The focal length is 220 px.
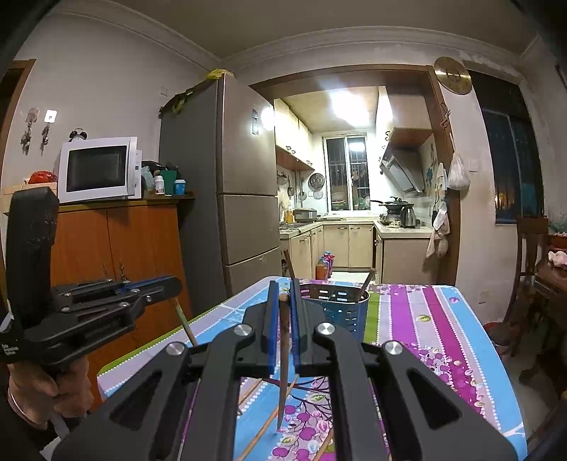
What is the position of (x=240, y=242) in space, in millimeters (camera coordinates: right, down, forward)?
(-231, 38, 1137)

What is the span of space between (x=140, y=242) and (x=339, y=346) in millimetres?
1012

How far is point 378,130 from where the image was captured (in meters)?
2.665

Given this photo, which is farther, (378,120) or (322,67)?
(378,120)

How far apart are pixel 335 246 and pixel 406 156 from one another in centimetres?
171.4

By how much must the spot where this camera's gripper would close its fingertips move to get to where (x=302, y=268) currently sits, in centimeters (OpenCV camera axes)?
(19.3, 32.4, 217.6)

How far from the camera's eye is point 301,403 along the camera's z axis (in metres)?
0.271

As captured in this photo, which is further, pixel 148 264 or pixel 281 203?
pixel 281 203

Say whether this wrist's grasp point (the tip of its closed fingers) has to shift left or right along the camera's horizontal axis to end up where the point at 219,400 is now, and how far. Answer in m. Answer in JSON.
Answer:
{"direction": "left", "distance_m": 0.019}

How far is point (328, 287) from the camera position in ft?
1.389

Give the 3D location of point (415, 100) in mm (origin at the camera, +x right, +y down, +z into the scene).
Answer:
(1130, -1162, 1357)

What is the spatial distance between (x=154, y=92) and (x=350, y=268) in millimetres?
3259

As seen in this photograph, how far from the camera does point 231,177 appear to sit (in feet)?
3.464

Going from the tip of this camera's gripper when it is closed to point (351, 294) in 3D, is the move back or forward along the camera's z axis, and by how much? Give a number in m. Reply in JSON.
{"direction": "forward", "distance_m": 0.272}

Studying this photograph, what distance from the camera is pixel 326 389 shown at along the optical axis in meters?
0.296

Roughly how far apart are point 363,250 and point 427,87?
2.380 meters

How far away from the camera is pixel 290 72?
1.443 meters

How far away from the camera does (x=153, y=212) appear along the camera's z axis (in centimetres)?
89.4

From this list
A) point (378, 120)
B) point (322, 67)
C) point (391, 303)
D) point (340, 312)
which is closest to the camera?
point (340, 312)

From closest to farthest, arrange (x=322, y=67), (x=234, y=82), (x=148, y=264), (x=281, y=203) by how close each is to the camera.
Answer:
(x=148, y=264) → (x=234, y=82) → (x=322, y=67) → (x=281, y=203)

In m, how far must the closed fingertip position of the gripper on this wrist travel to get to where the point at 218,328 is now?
0.476

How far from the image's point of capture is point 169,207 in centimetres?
99.0

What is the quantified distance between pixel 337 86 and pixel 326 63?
25.8cm

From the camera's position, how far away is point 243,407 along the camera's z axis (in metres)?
0.262

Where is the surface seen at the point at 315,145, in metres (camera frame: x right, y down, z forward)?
(0.546, -1.577, 3.588)

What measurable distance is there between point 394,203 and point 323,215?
1566 mm

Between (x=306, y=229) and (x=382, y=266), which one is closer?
(x=382, y=266)
